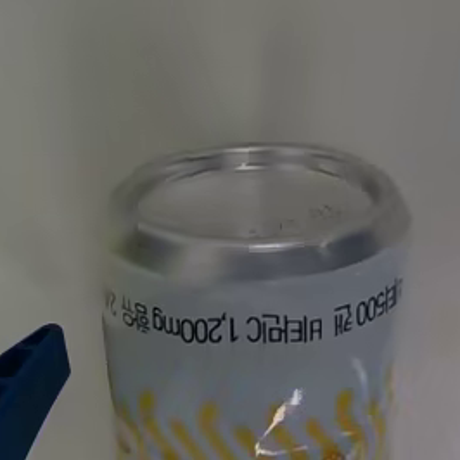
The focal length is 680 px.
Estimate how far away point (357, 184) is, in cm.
13.2
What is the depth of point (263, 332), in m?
0.096
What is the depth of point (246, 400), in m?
0.099
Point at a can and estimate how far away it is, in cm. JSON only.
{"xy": [249, 339], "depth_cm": 9.6}
